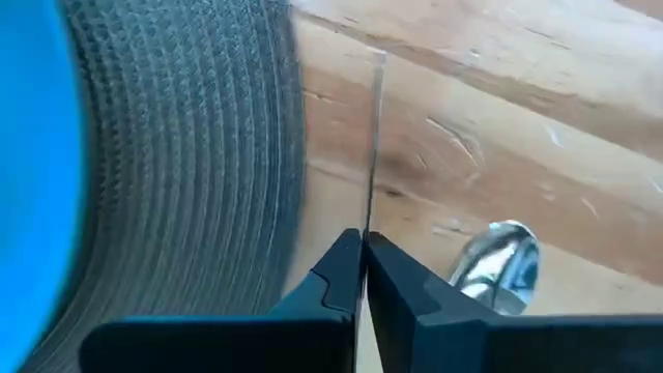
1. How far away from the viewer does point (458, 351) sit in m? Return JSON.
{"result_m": 0.045}
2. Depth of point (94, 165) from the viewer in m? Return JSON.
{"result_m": 0.112}
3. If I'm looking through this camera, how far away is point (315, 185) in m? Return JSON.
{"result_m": 0.120}
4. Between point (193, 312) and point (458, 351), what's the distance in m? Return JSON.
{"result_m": 0.102}
